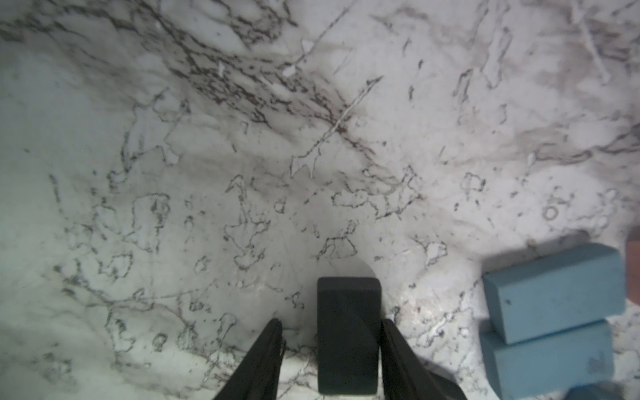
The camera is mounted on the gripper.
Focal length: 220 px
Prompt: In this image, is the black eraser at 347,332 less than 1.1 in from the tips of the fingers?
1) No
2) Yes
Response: 2

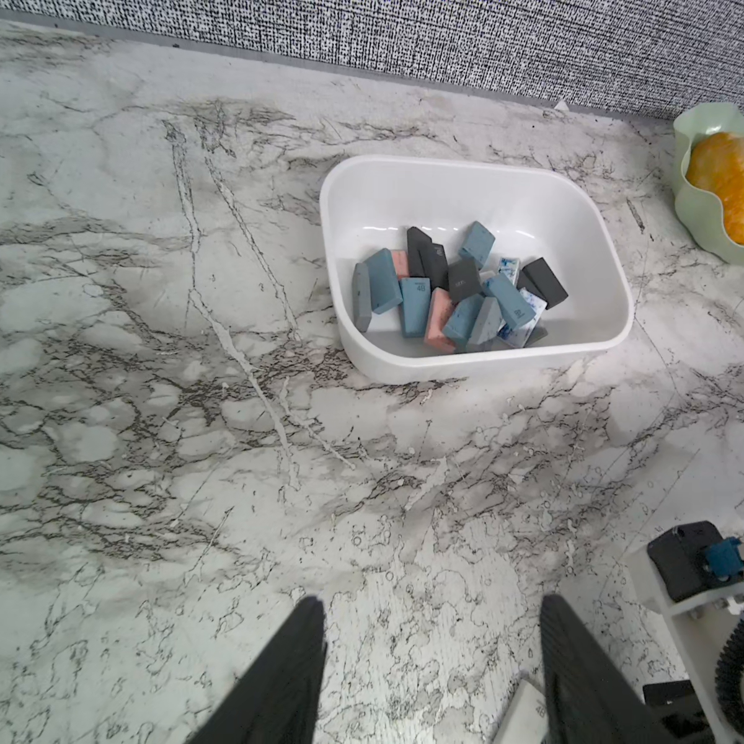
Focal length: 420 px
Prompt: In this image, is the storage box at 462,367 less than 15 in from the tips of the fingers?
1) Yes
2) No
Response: 1

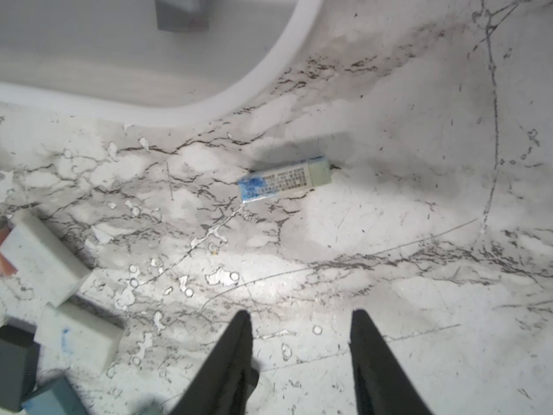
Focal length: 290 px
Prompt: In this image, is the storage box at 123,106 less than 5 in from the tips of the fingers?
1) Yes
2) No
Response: 1

